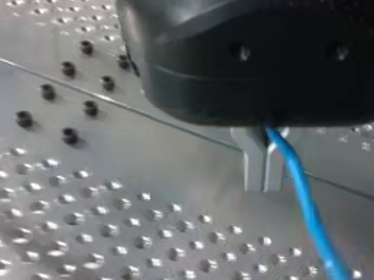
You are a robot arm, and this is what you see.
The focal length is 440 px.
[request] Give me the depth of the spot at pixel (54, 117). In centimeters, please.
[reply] 30.3 cm.
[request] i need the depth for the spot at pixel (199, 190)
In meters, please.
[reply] 0.286 m.
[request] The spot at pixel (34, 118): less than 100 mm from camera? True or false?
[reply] False.
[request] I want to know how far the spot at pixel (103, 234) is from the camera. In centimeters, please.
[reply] 25.1 cm.
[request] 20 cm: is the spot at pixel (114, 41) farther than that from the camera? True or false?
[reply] True.
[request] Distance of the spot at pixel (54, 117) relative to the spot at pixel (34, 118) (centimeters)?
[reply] 1.2 cm.
